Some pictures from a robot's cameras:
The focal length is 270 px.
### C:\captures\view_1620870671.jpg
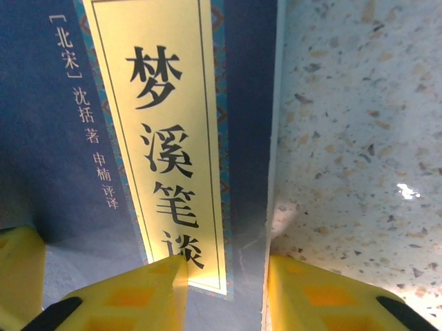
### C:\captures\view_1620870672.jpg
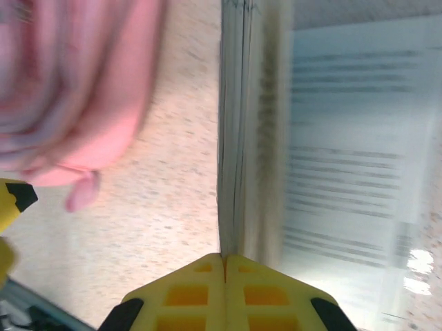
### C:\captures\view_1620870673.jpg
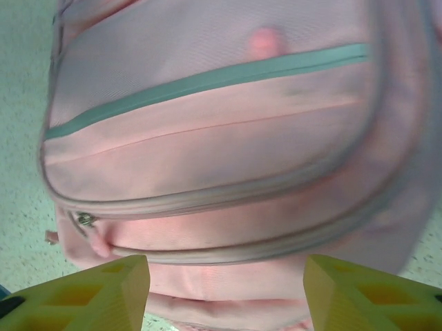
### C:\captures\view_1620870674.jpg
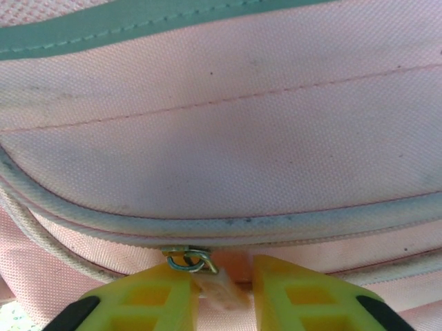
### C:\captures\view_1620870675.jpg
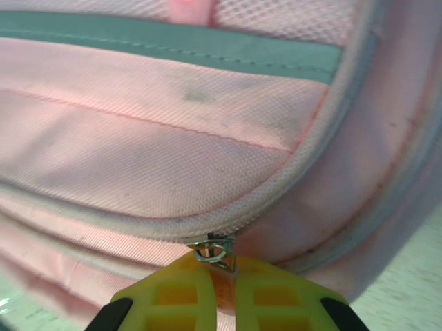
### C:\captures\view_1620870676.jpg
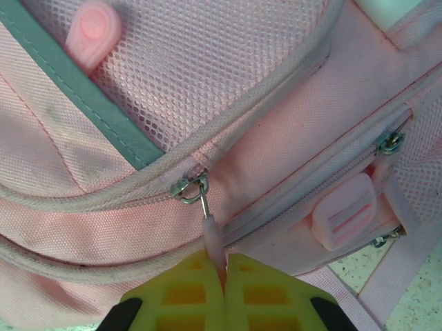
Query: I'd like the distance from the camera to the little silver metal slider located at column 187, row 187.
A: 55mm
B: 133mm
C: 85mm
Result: C
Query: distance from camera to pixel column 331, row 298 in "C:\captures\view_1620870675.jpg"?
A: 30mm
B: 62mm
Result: B
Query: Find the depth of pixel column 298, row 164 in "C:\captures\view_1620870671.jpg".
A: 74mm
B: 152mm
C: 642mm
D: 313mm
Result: A
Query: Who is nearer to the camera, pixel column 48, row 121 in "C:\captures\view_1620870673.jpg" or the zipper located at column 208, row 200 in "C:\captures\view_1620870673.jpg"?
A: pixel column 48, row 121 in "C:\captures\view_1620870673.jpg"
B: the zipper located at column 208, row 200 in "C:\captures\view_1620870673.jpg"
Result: B
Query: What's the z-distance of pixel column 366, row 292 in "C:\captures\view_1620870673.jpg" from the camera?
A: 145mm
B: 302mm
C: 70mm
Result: C
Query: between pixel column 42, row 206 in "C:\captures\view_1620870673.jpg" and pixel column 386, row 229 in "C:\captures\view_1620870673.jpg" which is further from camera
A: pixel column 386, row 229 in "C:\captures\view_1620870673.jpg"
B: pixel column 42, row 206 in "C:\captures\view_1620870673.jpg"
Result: B
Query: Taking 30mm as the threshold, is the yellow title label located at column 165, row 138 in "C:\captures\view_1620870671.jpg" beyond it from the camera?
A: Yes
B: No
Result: A
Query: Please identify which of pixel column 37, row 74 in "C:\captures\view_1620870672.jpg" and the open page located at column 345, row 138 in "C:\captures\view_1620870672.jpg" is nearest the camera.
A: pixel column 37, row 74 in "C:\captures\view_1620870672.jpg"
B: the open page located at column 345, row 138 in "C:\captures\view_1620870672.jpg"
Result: B
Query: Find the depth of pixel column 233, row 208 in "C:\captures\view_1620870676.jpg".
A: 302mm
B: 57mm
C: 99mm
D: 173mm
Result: C
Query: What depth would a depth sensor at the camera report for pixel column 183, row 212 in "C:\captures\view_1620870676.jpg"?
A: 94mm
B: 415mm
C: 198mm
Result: A
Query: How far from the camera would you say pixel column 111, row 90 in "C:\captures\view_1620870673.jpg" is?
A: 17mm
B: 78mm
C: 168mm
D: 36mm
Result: C
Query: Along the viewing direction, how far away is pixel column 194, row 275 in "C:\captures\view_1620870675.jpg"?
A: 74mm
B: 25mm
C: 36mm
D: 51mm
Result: A
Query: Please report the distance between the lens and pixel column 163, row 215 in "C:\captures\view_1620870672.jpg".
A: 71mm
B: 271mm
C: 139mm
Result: B
